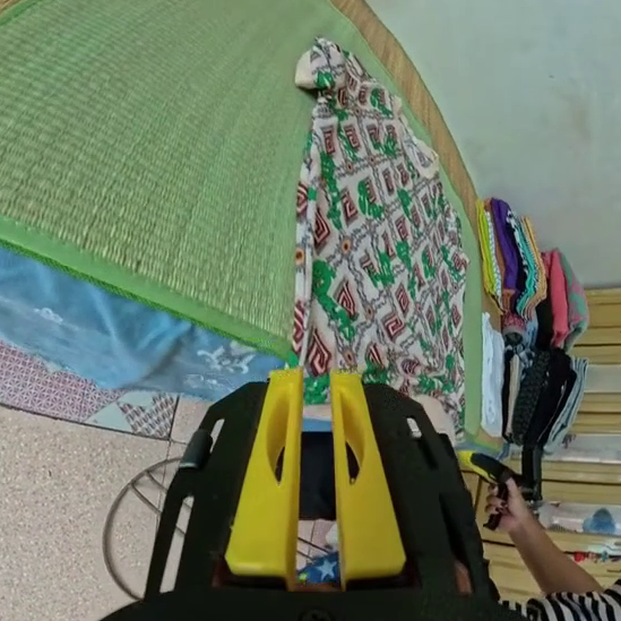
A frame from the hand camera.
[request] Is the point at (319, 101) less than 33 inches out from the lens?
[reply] Yes
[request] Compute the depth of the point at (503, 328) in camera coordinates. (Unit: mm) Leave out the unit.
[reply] 1255
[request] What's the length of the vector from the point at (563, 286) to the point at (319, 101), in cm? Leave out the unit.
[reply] 136.9
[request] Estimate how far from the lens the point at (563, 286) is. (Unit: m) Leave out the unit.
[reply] 1.176
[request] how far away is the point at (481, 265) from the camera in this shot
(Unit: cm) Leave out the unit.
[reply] 106.8
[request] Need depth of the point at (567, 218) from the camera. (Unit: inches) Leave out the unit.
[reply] 44.6
